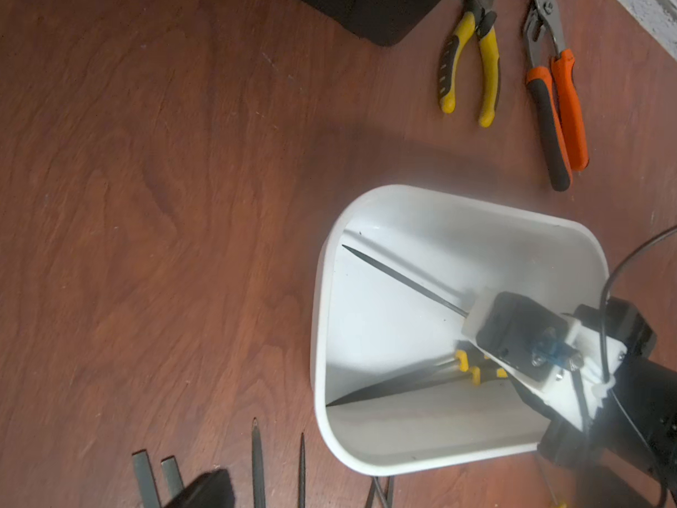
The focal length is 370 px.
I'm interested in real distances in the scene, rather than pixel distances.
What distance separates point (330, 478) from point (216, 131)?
238 mm

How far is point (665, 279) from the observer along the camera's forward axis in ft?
1.325

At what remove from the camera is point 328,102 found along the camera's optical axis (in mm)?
286

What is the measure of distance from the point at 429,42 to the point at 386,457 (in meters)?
0.300

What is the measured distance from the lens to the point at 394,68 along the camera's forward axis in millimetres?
302

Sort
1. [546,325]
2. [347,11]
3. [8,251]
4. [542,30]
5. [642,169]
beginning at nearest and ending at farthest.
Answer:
[546,325]
[8,251]
[347,11]
[542,30]
[642,169]

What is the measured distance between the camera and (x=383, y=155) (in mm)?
297

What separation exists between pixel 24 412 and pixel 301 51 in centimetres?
26.1

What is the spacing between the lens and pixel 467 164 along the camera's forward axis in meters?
0.319

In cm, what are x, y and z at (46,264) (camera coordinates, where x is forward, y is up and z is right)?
(23.7, -0.6, -15.5)

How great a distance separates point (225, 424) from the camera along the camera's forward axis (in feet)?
0.843

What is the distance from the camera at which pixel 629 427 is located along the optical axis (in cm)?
17.9

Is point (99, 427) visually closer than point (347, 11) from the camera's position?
Yes

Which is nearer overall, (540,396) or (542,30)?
(540,396)

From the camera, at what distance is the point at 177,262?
0.254 m

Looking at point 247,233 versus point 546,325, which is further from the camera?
point 247,233

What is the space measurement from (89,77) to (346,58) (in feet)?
0.523

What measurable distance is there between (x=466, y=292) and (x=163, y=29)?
270 millimetres

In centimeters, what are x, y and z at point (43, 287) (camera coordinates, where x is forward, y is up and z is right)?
(23.6, -1.8, -15.6)

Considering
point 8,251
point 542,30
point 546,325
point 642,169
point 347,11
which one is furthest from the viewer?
point 642,169

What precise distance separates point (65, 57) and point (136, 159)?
0.193ft

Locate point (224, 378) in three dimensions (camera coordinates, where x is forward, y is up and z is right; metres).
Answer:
(0.258, -0.076, -0.071)

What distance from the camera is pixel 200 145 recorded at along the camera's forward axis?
261 millimetres
